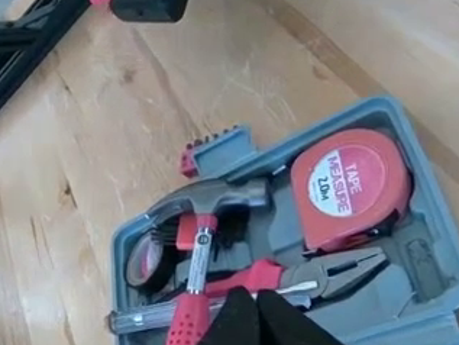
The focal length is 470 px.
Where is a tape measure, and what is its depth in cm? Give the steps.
Location: (351, 176)
Endpoints: (297, 205), (405, 169)
Size in the image = √((405 - 297)² + (205 - 169)²) = 114 px
True size ≈ 5.7 cm
Distance = focal length × true size / size in the image = 470 × 5.7 / 114 = 23.5 cm
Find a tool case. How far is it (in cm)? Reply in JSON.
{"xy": [393, 321], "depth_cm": 20.8}
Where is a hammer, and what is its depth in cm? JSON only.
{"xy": [206, 197], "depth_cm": 28.2}
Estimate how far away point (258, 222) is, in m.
0.280
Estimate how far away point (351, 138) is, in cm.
24.9
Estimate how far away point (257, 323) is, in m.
0.087
